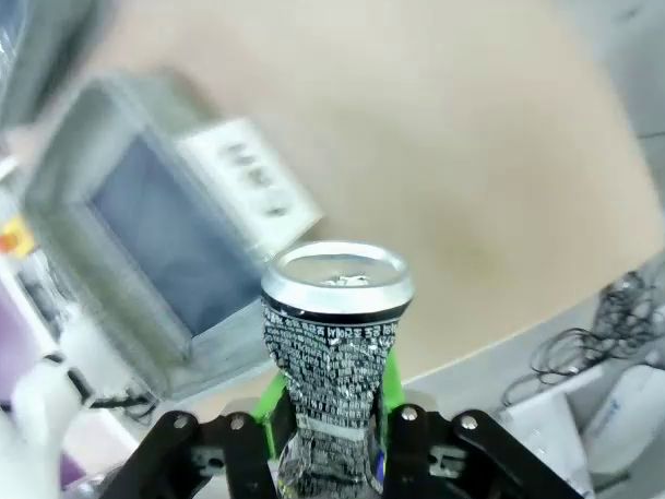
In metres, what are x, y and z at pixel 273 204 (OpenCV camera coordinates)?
(-0.047, -0.036, 0.314)

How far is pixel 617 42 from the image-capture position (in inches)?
33.84

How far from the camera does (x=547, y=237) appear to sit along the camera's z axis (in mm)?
312

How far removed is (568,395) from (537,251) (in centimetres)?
136.4

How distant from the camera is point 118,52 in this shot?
0.33 meters

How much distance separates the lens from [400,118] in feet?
1.00

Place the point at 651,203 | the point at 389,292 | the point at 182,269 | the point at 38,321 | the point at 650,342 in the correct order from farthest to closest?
the point at 650,342, the point at 38,321, the point at 182,269, the point at 651,203, the point at 389,292

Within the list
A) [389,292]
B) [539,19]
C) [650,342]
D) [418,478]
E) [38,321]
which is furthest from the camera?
[650,342]

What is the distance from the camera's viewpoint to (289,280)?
0.392 feet

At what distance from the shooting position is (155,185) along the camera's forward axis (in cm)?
36.8

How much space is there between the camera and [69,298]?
2.093 ft

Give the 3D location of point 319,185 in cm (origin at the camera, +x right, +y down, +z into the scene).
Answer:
(-1.1, -5.6, 34.1)

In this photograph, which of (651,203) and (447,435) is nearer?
(447,435)

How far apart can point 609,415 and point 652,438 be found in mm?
375

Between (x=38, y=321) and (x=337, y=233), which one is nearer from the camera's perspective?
(x=337, y=233)

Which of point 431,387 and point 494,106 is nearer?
point 494,106

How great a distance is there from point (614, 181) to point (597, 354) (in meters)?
1.30

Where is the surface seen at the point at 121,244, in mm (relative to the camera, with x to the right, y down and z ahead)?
(-239, -8, 405)

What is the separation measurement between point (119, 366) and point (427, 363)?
1.716ft

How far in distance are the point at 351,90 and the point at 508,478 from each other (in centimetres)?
29.6

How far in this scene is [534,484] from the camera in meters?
0.07

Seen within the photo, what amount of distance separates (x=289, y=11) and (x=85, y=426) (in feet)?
2.94

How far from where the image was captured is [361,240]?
351 millimetres
